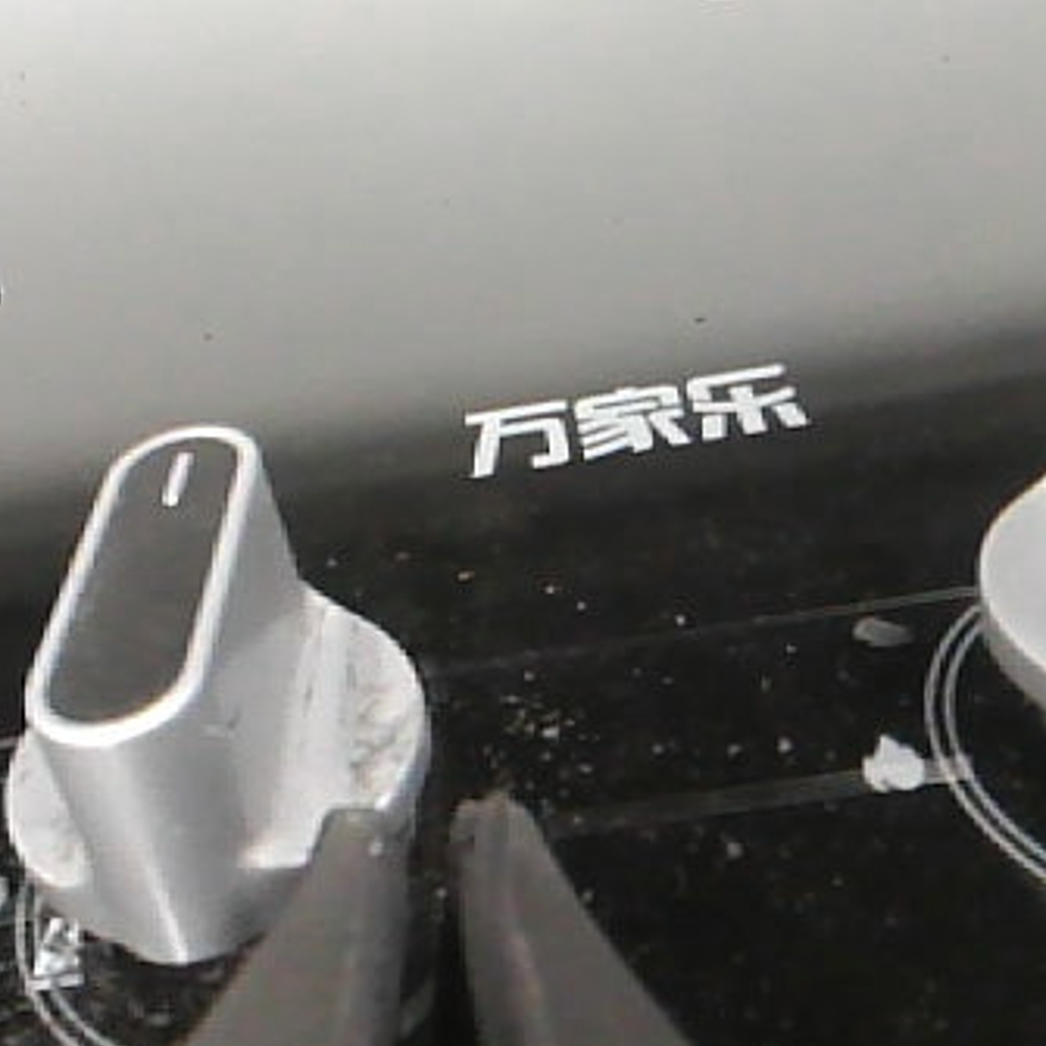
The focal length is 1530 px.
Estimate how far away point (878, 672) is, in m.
0.173
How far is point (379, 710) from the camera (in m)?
0.157
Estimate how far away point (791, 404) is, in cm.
21.6
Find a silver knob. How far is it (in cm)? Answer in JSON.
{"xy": [213, 707], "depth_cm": 13.5}
